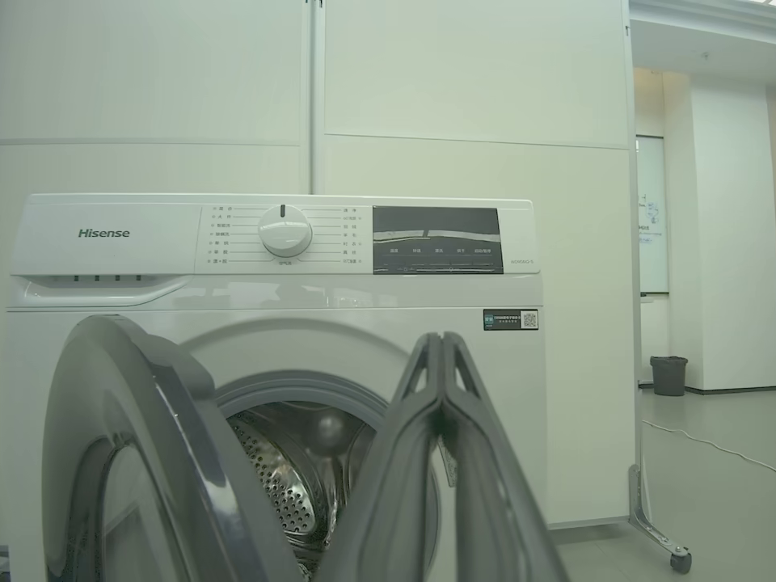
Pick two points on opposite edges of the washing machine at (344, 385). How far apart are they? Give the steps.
Physical span: about 55.0 cm
Edges: (4, 387), (544, 384)
Apparent span = sqrt((544 - 4)^2 + (387 - 384)^2) = 540 px
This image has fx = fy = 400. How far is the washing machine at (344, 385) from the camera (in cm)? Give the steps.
Depth = focal length * physical span / apparent span = 400 * 55.0 / 540 = 40.7 cm
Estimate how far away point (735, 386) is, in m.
3.165
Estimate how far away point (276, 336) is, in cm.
41.5
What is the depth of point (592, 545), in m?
1.159
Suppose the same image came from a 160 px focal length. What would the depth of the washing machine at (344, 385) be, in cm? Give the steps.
Depth = focal length * physical span / apparent span = 160 * 55.0 / 540 = 16.3 cm
